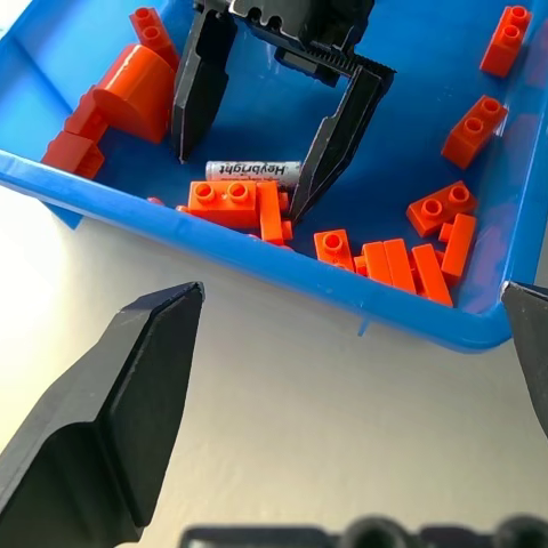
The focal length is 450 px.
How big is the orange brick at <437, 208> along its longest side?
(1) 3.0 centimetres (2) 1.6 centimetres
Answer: 1
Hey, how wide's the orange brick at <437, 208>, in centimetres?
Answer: 1.5 centimetres
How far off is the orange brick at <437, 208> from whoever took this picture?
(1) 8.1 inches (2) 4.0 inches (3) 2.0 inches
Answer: 1
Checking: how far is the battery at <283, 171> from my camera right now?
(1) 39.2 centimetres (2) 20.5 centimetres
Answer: 2
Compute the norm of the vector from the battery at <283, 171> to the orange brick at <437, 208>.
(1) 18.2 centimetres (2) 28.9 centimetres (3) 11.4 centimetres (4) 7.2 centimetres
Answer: 4
